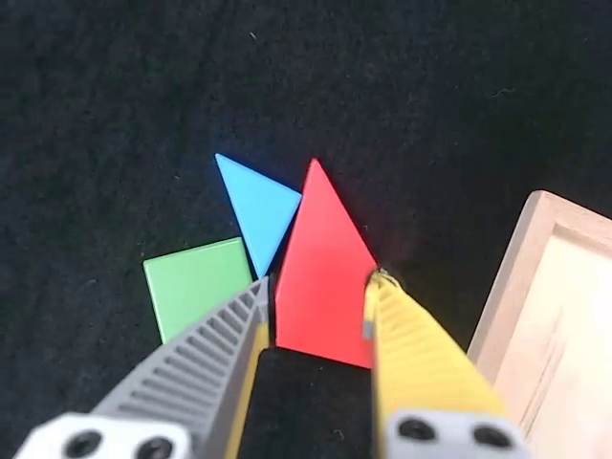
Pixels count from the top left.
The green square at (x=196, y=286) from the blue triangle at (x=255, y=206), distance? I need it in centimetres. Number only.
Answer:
3.5
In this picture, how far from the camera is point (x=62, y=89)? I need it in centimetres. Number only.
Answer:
15.7
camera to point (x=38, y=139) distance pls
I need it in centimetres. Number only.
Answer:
15.6
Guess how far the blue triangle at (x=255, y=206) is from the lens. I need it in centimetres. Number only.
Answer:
15.4
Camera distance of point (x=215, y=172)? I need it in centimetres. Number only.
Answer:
16.1
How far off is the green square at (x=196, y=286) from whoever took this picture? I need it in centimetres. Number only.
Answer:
15.2
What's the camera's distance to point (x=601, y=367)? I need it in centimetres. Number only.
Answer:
16.8
